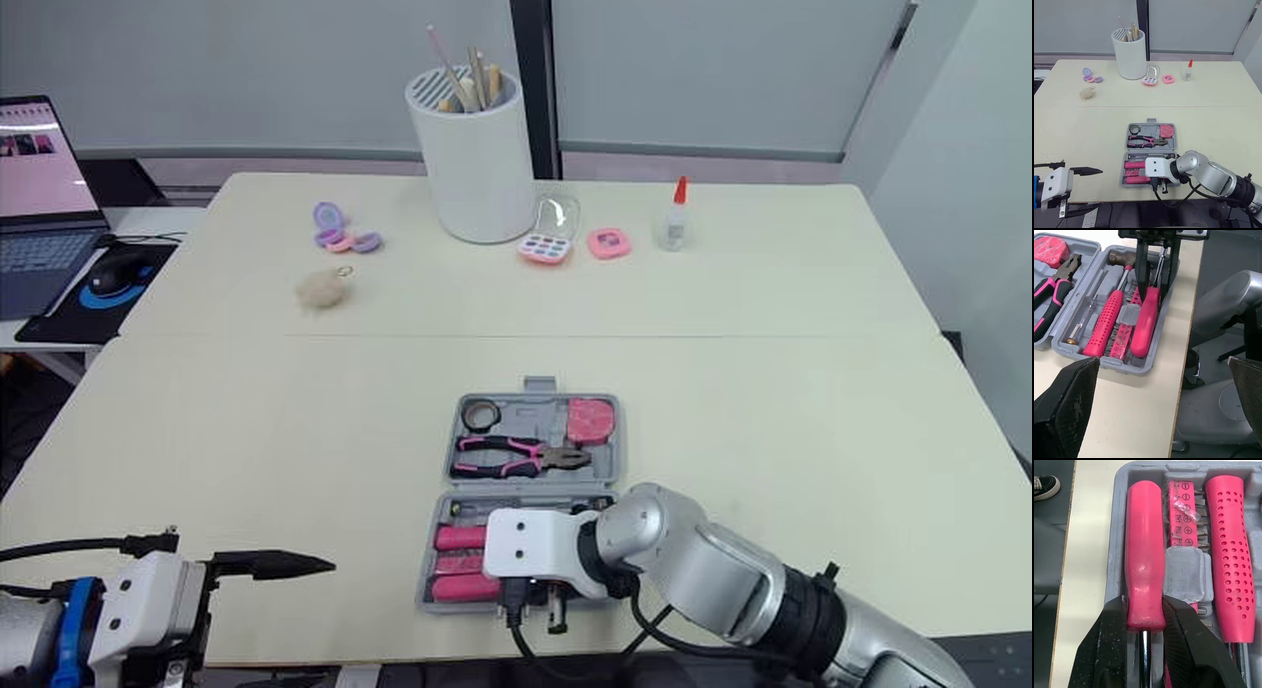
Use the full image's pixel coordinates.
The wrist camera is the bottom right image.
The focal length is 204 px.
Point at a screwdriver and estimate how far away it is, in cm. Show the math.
Pixel: (1144, 578)
Endpoints: (1127, 595), (1162, 594)
Size in the image = √((1162 - 1127)² + (595 - 594)²) = 35 px
True size ≈ 1.6 cm
Depth = focal length · true size / size in the image = 204 · 1.6 / 35 = 9.3 cm
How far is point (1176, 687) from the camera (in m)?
0.073
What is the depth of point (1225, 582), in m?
0.109
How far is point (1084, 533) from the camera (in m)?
0.142
